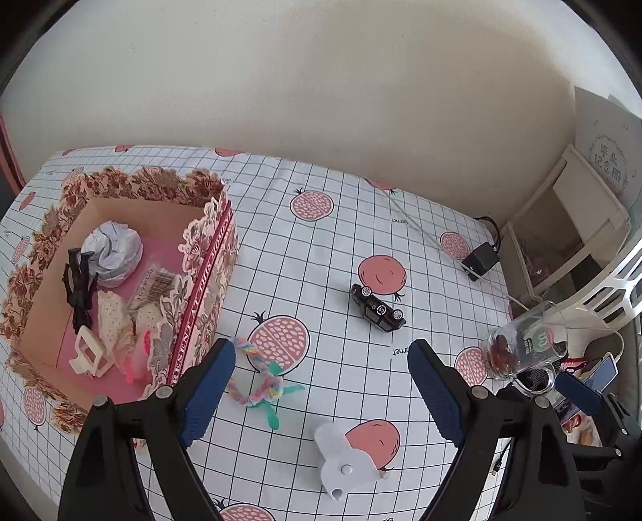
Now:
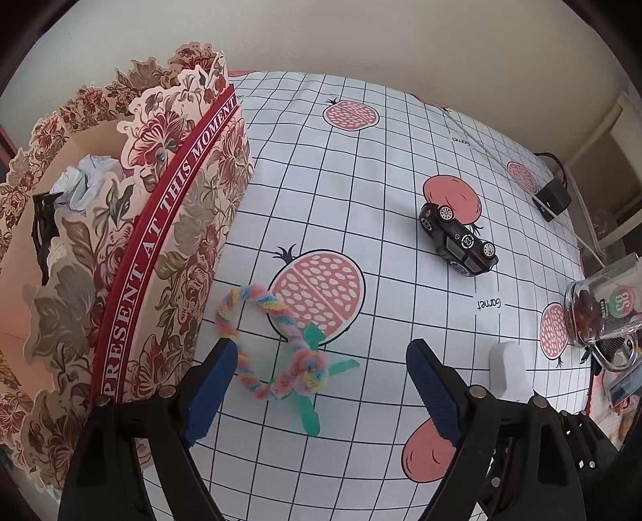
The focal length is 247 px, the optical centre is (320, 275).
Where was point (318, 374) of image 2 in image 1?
[277, 388]
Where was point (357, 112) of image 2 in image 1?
[316, 203]
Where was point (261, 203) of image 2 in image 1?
[243, 280]
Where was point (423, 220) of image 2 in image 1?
[352, 295]
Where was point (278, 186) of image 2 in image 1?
[254, 268]
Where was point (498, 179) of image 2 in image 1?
[427, 252]
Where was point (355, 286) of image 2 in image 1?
[303, 339]
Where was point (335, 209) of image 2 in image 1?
[292, 286]
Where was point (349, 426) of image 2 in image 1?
[299, 427]
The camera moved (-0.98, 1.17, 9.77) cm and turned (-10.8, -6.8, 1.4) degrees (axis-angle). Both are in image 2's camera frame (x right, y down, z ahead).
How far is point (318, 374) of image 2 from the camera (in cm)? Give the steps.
Same point in image 1: (277, 388)
Lens distortion: too large to triangulate
Depth ≈ 10.9 cm
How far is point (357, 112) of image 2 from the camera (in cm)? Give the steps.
Same point in image 1: (316, 203)
Lens distortion: too large to triangulate
Depth ≈ 23.7 cm
